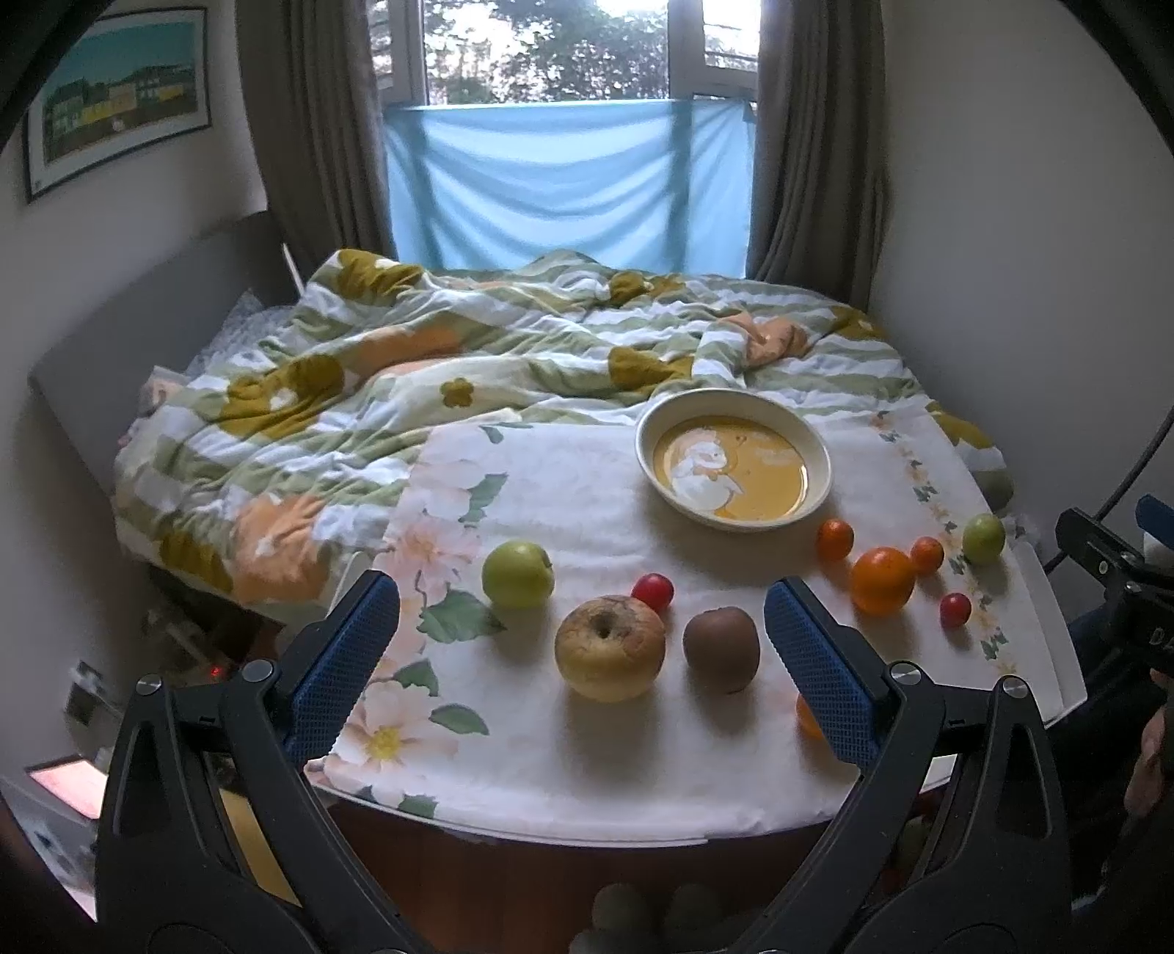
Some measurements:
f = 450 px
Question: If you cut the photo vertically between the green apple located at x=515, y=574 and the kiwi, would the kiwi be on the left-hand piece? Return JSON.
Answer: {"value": "no"}

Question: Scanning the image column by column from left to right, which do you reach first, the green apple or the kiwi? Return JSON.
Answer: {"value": "the green apple"}

